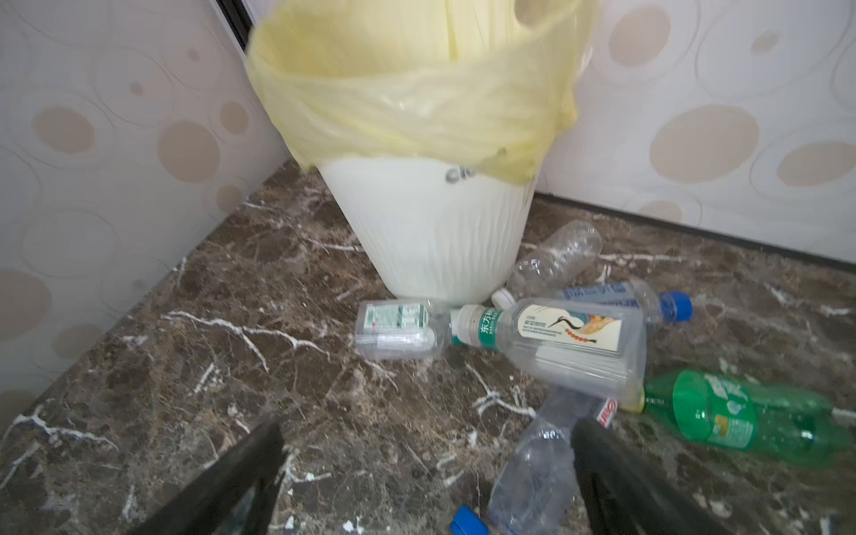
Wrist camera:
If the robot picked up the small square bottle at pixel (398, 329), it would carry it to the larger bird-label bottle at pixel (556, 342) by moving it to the right in the frame.
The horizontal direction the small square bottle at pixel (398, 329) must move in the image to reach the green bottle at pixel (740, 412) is right.
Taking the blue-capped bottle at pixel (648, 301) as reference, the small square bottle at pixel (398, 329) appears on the left side in the photo.
